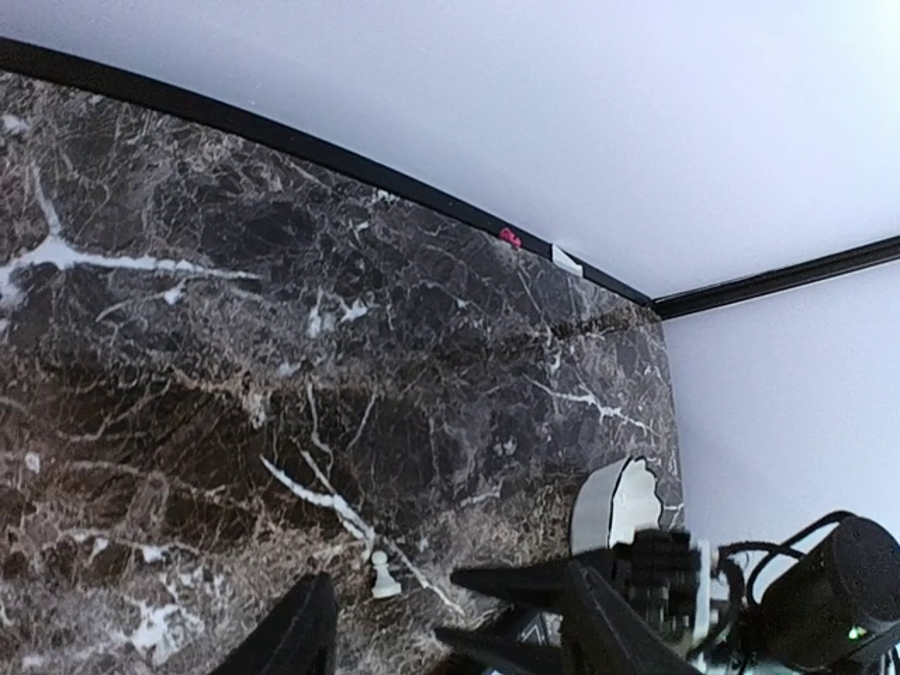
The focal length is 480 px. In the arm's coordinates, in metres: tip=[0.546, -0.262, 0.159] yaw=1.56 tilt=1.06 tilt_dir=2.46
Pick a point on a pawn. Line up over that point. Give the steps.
Pawn: at (386, 587)
Where the gripper would land: (211, 539)
Offset right in the image ≈ 0.100 m
Offset up in the image ≈ -0.028 m
Image right, in the arm's axes = (cos(yaw), sin(yaw)) = (cos(1.56), sin(1.56)) = (0.011, 1.000)
Image up, in the arm's axes = (-sin(yaw), cos(yaw)) = (-1.000, 0.011)
Move = offset right × image right + offset up × image up = 0.100 × (0.011, 1.000) + (-0.028) × (-1.000, 0.011) = (0.029, 0.100) m
Target = tip + move = (0.546, -0.262) + (0.029, 0.100) = (0.575, -0.162) m
Distance to move = √(0.029² + 0.100²) = 0.104 m
Lined up already (within 0.02 m)? 0.104 ≥ 0.02, so no
